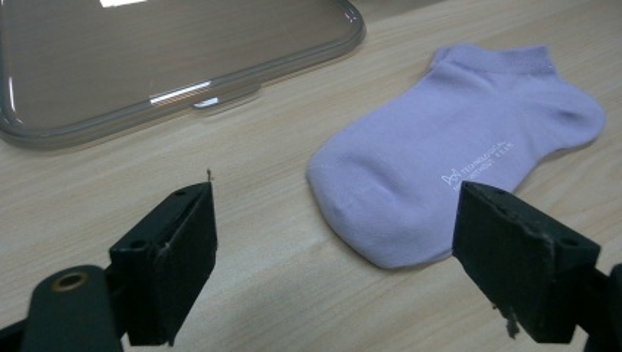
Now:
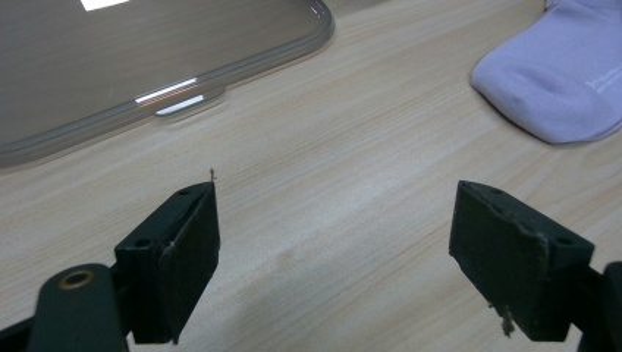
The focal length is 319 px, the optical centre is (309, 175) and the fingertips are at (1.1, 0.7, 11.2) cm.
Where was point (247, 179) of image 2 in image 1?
[280, 173]
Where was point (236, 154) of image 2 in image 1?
[270, 149]
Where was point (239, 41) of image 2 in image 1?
[272, 42]
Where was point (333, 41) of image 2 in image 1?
[364, 46]
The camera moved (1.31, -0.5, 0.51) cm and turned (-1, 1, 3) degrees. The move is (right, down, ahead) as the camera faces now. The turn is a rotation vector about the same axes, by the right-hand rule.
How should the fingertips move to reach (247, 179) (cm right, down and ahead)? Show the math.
Same point in image 1: (280, 173)
Lens distortion: small
Without the rotation = (280, 173) rotated by (1, -1, -3) degrees = (274, 169)
Disparity in x = 274 - 247 = 27 px
Pixels from centre = 274 - 309 = -35 px
Depth = (focal length · move right - pixels from centre · move ahead) / disparity = (319 · 1.31 - (-35) · 0.51) / 27 = (417.89 - (-17.85)) / 27 = 435.74 / 27 = 16.1 cm
Right of the camera = (x - centre x) · depth / focal length = (247 - 309) · 16.1 / 319 = -3.1 cm
Down from the camera = (y - centre y) · depth / focal length = (179 - 175) · 16.1 / 319 = 0.2 cm
From the fingertips = (right, down, depth) - fingertips = (-3.1, 0.2, 16.1) - (1.1, 0.7, 11.2) = (-4.2, -0.5, 4.9) cm
Would closing now pinch that exact spot? no
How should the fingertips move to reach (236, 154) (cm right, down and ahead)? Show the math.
Same point in image 1: (270, 149)
Lens distortion: small
Without the rotation = (270, 149) rotated by (1, -1, -3) degrees = (263, 146)
Disparity in x = 263 - 236 = 27 px
Pixels from centre = 263 - 309 = -46 px
Depth = (focal length · move right - pixels from centre · move ahead) / disparity = (319 · 1.31 - (-46) · 0.51) / 27 = (417.89 - (-23.46)) / 27 = 441.35 / 27 = 16.3 cm
Right of the camera = (x - centre x) · depth / focal length = (236 - 309) · 16.3 / 319 = -3.7 cm
Down from the camera = (y - centre y) · depth / focal length = (154 - 175) · 16.3 / 319 = -1.1 cm
From the fingertips = (right, down, depth) - fingertips = (-3.7, -1.1, 16.3) - (1.1, 0.7, 11.2) = (-4.8, -1.8, 5.1) cm
Would closing now pinch that exact spot? no
